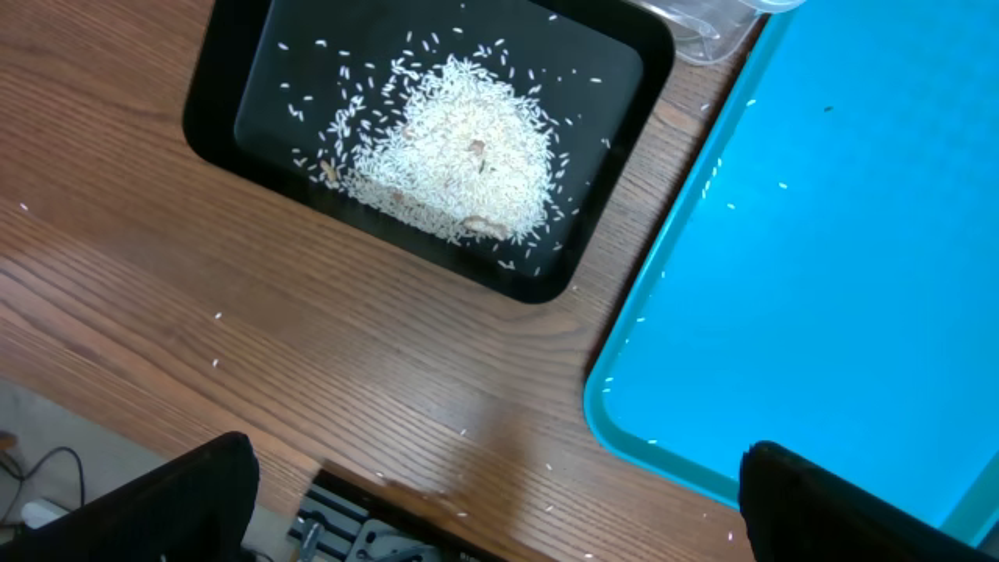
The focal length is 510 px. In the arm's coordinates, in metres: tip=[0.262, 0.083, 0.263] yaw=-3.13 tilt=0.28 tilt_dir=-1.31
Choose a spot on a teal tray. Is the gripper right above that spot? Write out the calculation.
Teal tray: pixel (803, 337)
Spot straight below the gripper: (527, 263)
Error right in the image ≈ 0.192 m
Error up in the image ≈ -0.049 m
Image right, in the arm's axes = (cos(yaw), sin(yaw)) = (cos(-3.13), sin(-3.13)) = (-1.000, -0.012)
Image up, in the arm's axes = (-sin(yaw), cos(yaw)) = (0.012, -1.000)
Move = error right × image right + error up × image up = 0.192 × (-1.000, -0.012) + (-0.049) × (0.012, -1.000) = (-0.193, 0.047) m
Goal = tip + move = (0.262, 0.083) + (-0.193, 0.047) = (0.069, 0.130) m
Length of the move = √((-0.193)² + 0.047²) = 0.199 m
Lined up (within 0.02 m)? 0.199 ≥ 0.02, so no
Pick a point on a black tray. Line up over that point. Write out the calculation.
Black tray: pixel (604, 39)
Spot straight below the gripper: (527, 263)
Error right in the image ≈ 0.047 m
Error up in the image ≈ 0.144 m
Image right, in the arm's axes = (cos(yaw), sin(yaw)) = (cos(-3.13), sin(-3.13)) = (-1.000, -0.012)
Image up, in the arm's axes = (-sin(yaw), cos(yaw)) = (0.012, -1.000)
Move = error right × image right + error up × image up = 0.047 × (-1.000, -0.012) + 0.144 × (0.012, -1.000) = (-0.045, -0.145) m
Goal = tip + move = (0.262, 0.083) + (-0.045, -0.145) = (0.217, -0.062) m
Length of the move = √((-0.045)² + (-0.145)²) = 0.152 m
Lined up already (within 0.02 m)? 0.152 ≥ 0.02, so no
